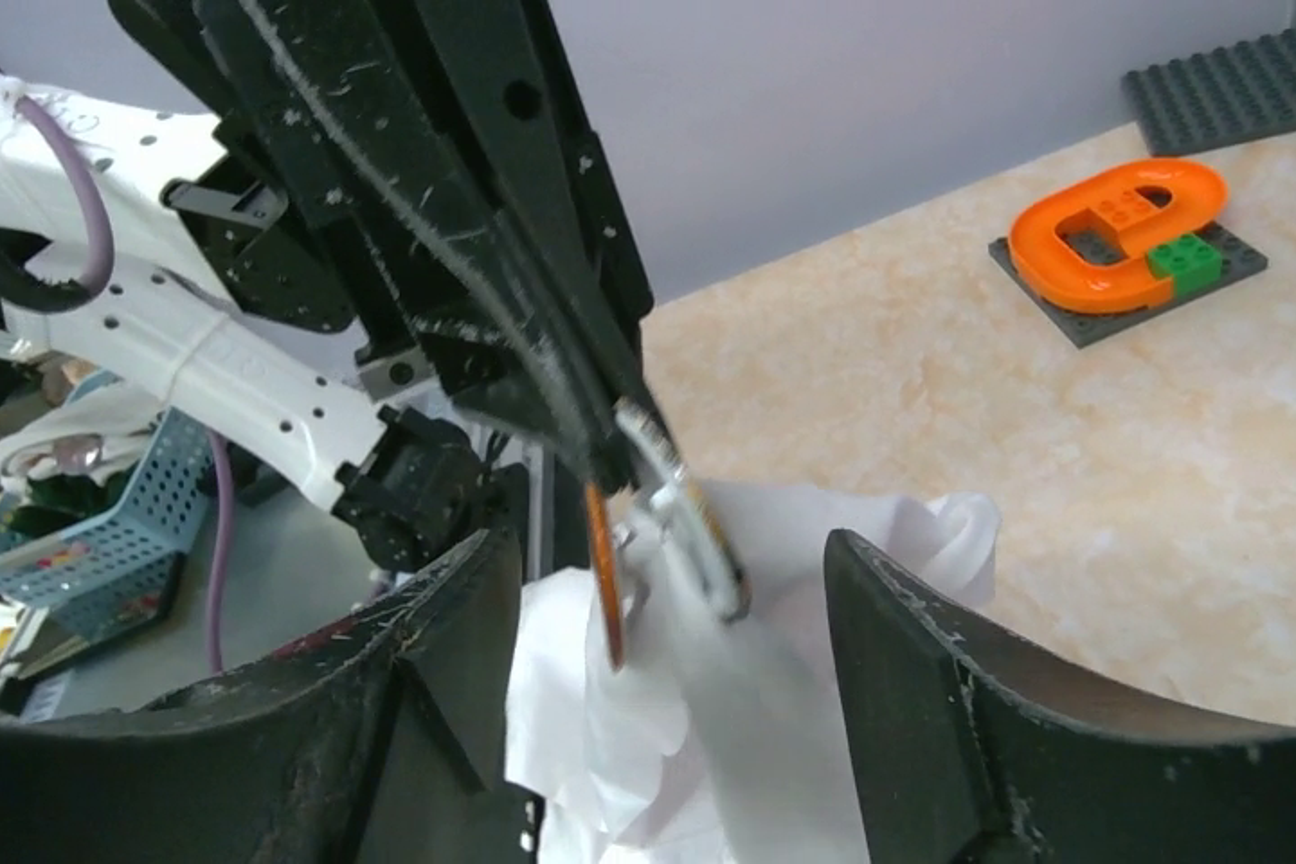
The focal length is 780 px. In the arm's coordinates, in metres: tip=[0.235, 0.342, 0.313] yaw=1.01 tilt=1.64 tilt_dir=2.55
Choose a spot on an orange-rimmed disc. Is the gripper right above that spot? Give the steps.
Orange-rimmed disc: at (611, 580)
Where the gripper would land: (667, 544)
Gap right in the picture ≈ -0.010 m
Gap up in the picture ≈ -0.009 m
Picture right, in the arm's axes = (cos(yaw), sin(yaw)) = (cos(1.01), sin(1.01)) = (0.532, 0.847)
Picture up, in the arm's axes = (-sin(yaw), cos(yaw)) = (-0.847, 0.532)
Move = gap right × picture right + gap up × picture up = -0.010 × (0.532, 0.847) + (-0.009) × (-0.847, 0.532) = (0.002, -0.013) m
Goal = tip + move = (0.235, 0.342) + (0.002, -0.013) = (0.237, 0.329) m
Length of the move = √(0.002² + (-0.013)²) = 0.013 m
Lined up (within 0.02 m)? 0.013 < 0.02, so yes
